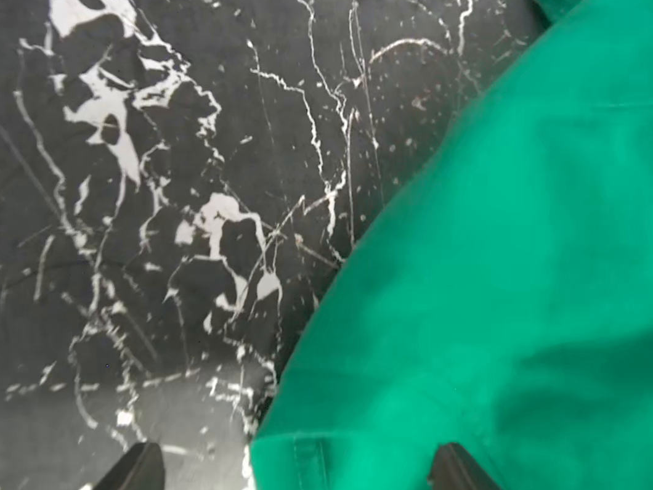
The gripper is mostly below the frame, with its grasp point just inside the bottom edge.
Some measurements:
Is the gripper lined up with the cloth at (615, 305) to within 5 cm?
No
